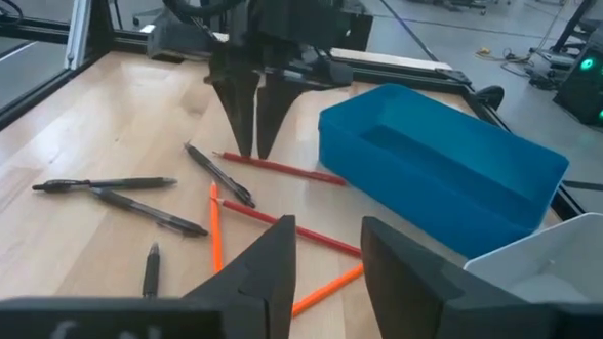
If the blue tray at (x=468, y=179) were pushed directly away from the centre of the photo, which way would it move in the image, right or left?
right
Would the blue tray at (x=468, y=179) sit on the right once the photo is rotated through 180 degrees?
no
